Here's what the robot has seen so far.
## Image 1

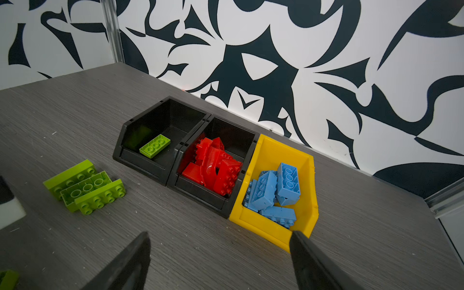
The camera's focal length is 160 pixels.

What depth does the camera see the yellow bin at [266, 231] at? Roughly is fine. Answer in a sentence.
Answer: That's 10 inches.
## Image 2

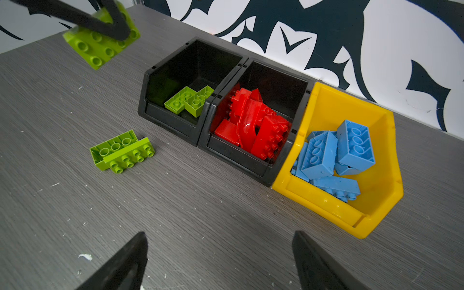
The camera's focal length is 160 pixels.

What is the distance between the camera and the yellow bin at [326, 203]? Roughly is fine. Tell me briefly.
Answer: Around 8 inches.
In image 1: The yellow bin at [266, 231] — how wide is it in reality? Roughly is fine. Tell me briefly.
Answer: Roughly 5 inches.
